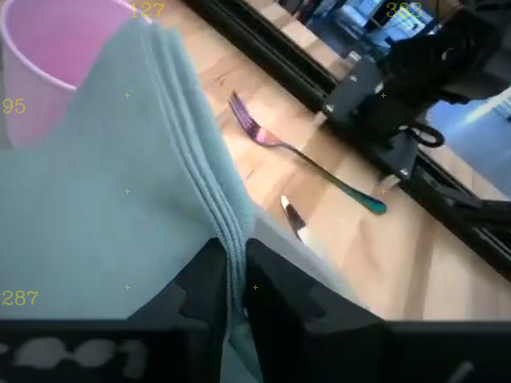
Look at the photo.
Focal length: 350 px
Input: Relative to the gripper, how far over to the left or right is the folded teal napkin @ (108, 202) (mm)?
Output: left by 49
